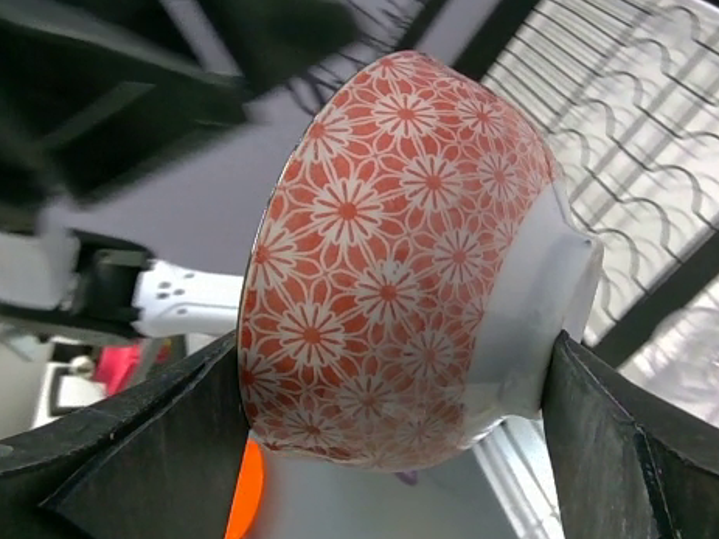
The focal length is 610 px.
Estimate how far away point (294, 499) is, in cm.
81.1
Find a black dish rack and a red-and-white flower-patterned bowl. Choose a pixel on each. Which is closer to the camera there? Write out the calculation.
Black dish rack: pixel (691, 103), depth ≈ 51.9 cm
Red-and-white flower-patterned bowl: pixel (423, 266), depth ≈ 12.1 cm
Comparison: 12.1 < 51.9
Closer to the camera: red-and-white flower-patterned bowl
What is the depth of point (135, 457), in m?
0.086
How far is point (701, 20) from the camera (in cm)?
53.5
